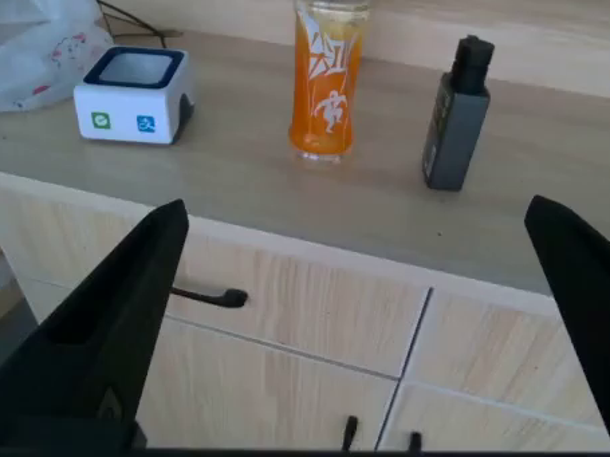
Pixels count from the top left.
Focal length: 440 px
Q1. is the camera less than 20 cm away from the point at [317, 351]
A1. nope

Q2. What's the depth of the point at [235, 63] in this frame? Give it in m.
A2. 0.697

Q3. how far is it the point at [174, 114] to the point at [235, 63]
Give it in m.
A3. 0.261

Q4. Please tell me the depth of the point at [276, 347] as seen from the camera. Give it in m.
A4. 0.471

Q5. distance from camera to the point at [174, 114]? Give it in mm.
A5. 477

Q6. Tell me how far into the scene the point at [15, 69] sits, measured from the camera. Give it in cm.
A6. 51.5

